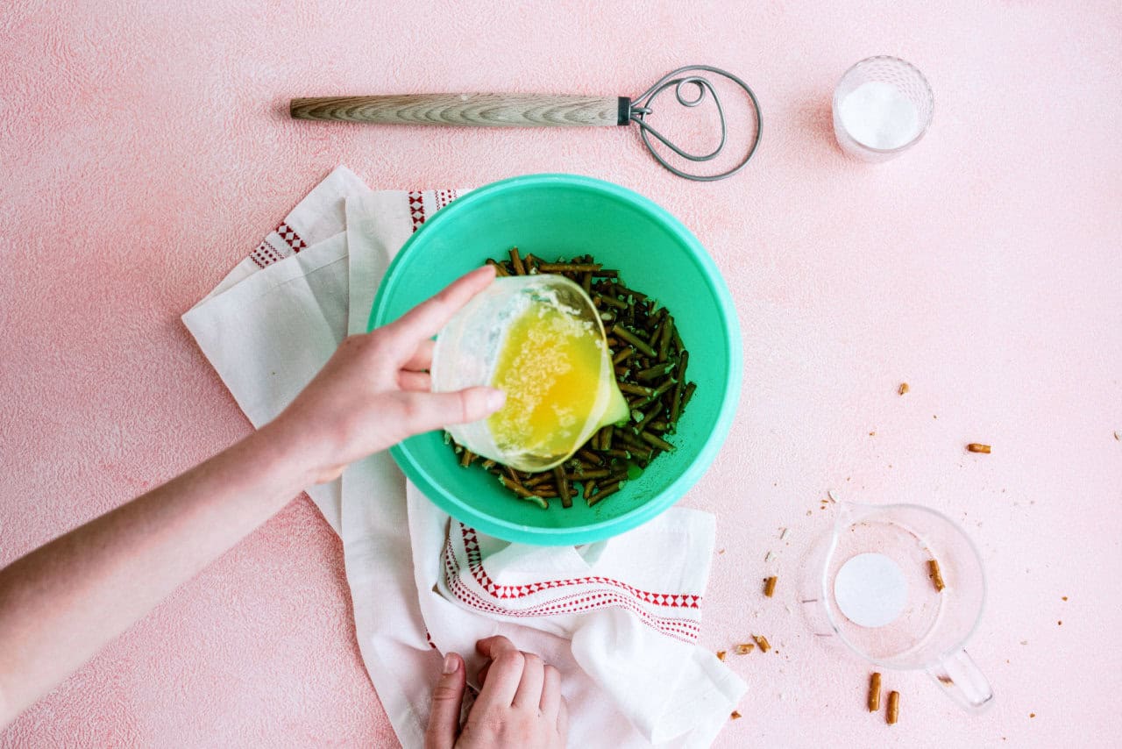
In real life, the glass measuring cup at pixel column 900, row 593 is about 6.5 in long.
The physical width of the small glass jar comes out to 2.7 in.
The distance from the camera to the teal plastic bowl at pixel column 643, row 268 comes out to 25.3 in.
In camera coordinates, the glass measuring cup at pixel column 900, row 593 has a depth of 27.4 in.
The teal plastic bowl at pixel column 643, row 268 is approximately 8.9 in in width.
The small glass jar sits 27.5 in from the camera.
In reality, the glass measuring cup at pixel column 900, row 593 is 4.4 in wide.
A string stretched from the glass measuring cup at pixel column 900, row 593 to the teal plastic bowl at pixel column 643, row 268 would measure 11.6 in.
